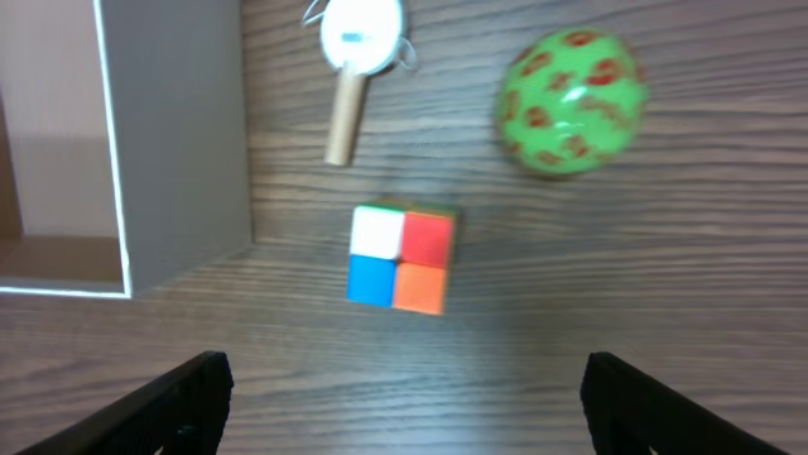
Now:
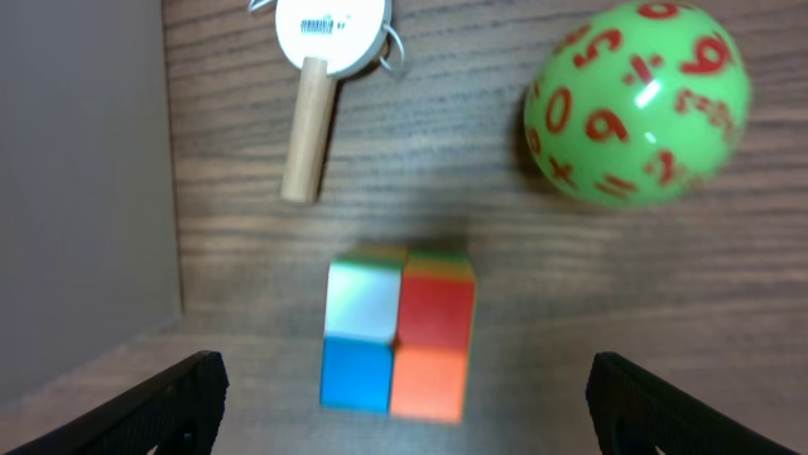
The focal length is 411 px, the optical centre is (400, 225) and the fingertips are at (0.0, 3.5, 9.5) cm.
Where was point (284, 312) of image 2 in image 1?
[324, 245]
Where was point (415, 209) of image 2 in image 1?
[421, 172]
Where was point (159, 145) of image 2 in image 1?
[235, 124]
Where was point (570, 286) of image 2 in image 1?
[532, 231]
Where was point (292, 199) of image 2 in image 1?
[332, 163]
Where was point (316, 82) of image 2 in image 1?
[351, 78]
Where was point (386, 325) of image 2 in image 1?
[392, 249]
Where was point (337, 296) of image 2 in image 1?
[359, 230]
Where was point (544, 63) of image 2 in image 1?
[507, 71]
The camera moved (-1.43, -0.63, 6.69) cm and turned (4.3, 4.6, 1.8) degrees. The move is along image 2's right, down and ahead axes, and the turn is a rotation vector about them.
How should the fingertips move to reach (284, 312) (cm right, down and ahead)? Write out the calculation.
Same point in image 1: (324, 245)
Lens distortion: small
With the camera's turn undone = (324, 245) rotated by (-4.3, -4.6, -1.8) degrees = (290, 280)
Shift in y = 280 − 312 = -32 px
Pixels from centre = 280 − 225 = 55 px
Depth = (focal length × move down − pixels from centre × move ahead) / shift = (411 × (-0.63) − 55 × 6.69) / (-32) = (-258.93 − 367.95) / (-32) = -626.88 / (-32) = 19.6 cm
Right of the camera = (x − centre x) × depth / focal length = (284 − 400) × 19.6 / 411 = -5.5 cm
Down from the camera = (y − centre y) × depth / focal length = (312 − 225) × 19.6 / 411 = 4.1 cm
From the fingertips = (right, down, depth) − fingertips = (-5.5, 4.1, 19.6) − (0.0, 3.5, 9.5) = (-5.5, 0.6, 10.1) cm
Between the fingers? no
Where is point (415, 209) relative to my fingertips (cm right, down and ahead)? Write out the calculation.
Same point in image 1: (421, 172)
Lens distortion: small
With the camera's turn undone = (421, 172) rotated by (-4.3, -4.6, -1.8) degrees = (387, 203)
Shift in x = 387 − 415 = -28 px
Pixels from centre = 387 − 400 = -13 px
Depth = (focal length × move right − pixels from centre × move ahead) / shift = (411 × (-1.43) − (-13) × 6.69) / (-28) = (-587.73 − (-86.97)) / (-28) = -500.76 / (-28) = 17.9 cm
Right of the camera = (x − centre x) × depth / focal length = (415 − 400) × 17.9 / 411 = 0.7 cm
Down from the camera = (y − centre y) × depth / focal length = (209 − 225) × 17.9 / 411 = -0.7 cm
From the fingertips = (right, down, depth) − fingertips = (0.7, -0.7, 17.9) − (0.0, 3.5, 9.5) = (0.7, -4.2, 8.4) cm
Between the fingers? no
